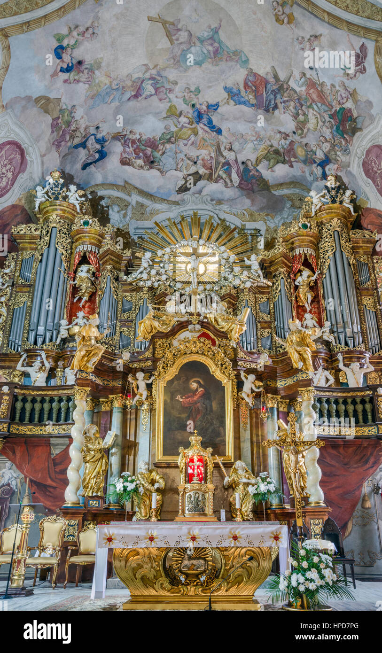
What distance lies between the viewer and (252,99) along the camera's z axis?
48.2 feet

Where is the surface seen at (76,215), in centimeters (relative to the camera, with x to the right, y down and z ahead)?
(-327, -318, 1488)

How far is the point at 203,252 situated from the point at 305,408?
5.44 metres

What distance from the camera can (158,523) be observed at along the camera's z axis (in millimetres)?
7973

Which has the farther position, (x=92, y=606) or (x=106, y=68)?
(x=106, y=68)

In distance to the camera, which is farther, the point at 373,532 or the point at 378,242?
the point at 378,242

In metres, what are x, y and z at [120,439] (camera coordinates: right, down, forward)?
(-1.61, 2.60, 11.91)

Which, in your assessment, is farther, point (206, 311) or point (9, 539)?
point (206, 311)

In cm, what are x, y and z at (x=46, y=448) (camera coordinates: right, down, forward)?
(-342, 290, 1229)

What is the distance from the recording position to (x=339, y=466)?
11.9 m

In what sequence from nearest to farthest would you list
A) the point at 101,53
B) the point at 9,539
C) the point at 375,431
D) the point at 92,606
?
1. the point at 92,606
2. the point at 9,539
3. the point at 375,431
4. the point at 101,53

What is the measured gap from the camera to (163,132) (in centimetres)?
1531

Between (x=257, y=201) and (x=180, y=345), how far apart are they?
5909 mm

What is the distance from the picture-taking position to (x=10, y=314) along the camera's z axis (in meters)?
13.8

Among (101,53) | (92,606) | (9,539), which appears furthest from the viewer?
(101,53)

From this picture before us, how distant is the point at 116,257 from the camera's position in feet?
47.2

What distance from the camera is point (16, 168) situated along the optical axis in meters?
14.2

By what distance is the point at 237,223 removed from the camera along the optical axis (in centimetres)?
1557

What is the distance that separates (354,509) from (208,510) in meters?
3.48

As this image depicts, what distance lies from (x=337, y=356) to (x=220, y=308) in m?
3.10

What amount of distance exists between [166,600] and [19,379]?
279 inches

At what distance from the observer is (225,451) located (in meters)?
11.4

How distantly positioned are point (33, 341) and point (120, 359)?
7.78 feet
